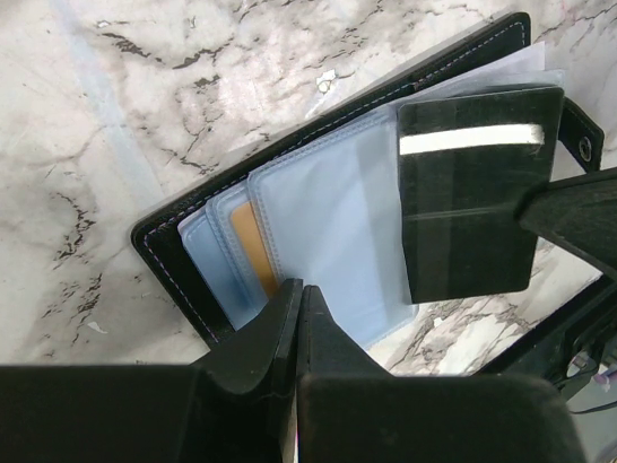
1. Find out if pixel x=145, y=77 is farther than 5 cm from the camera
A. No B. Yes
B. Yes
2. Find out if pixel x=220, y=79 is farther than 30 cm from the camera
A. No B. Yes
A. No
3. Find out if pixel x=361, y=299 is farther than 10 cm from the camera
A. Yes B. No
A. Yes
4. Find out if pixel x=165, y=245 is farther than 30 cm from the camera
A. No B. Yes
A. No
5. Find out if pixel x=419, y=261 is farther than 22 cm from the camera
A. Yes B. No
B. No
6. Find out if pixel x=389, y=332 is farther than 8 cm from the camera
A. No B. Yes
B. Yes
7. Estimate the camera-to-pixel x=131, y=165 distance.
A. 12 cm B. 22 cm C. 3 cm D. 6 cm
A. 12 cm
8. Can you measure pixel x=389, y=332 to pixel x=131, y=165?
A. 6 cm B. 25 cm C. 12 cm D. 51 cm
C. 12 cm
